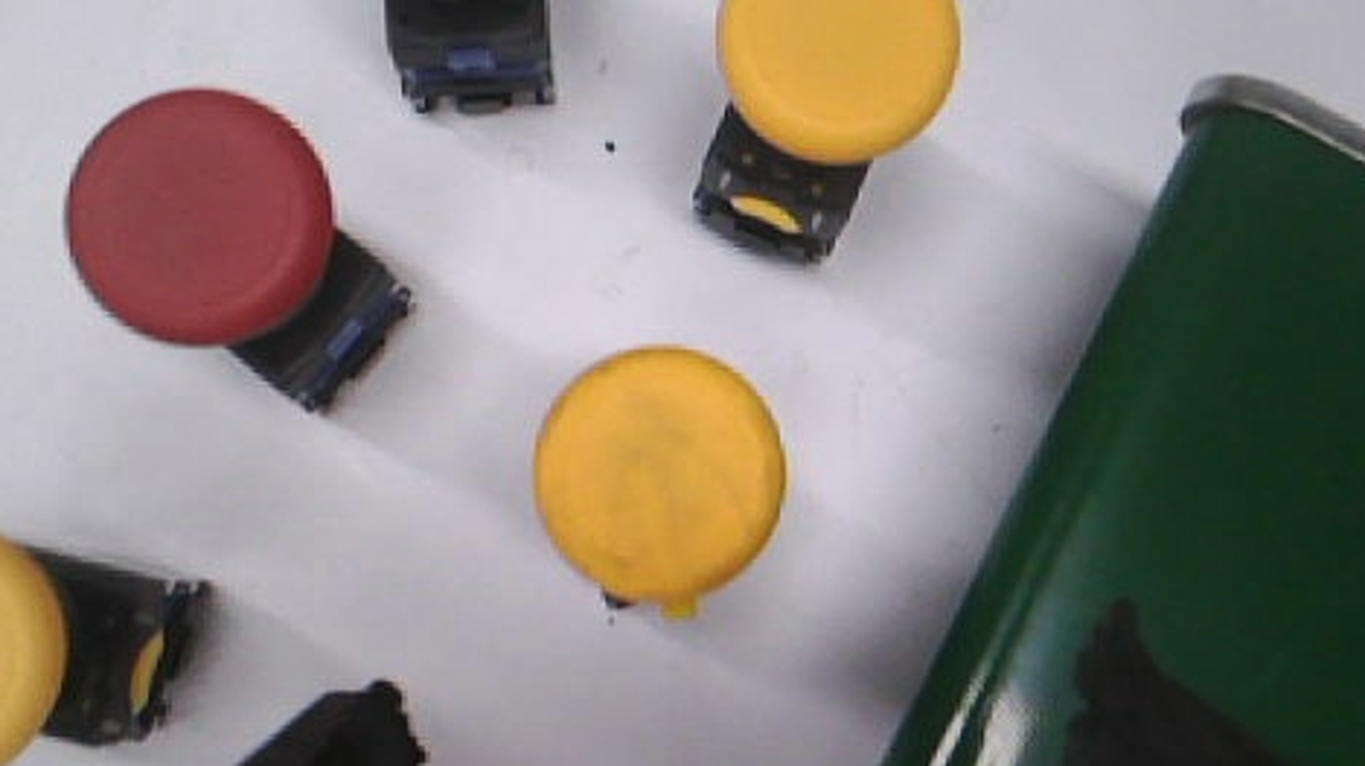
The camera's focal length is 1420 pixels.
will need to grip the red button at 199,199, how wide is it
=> roughly 1.5 in
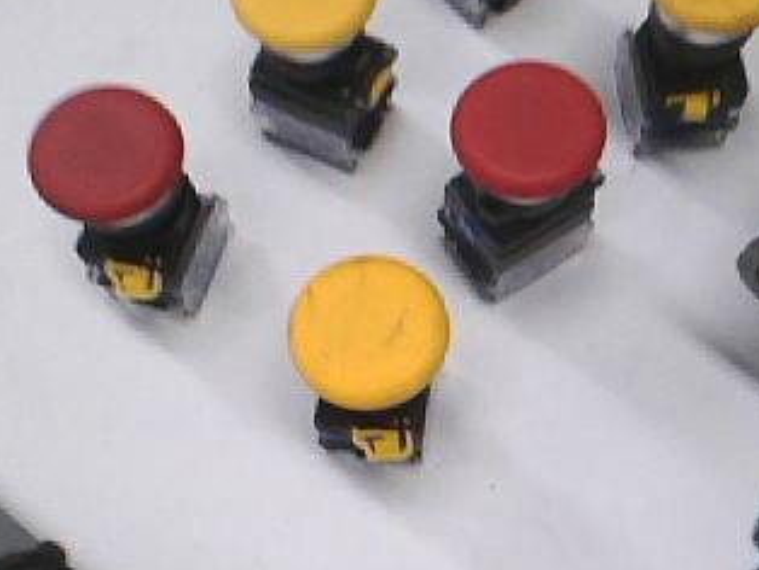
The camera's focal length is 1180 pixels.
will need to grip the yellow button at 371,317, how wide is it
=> roughly 1.5 in
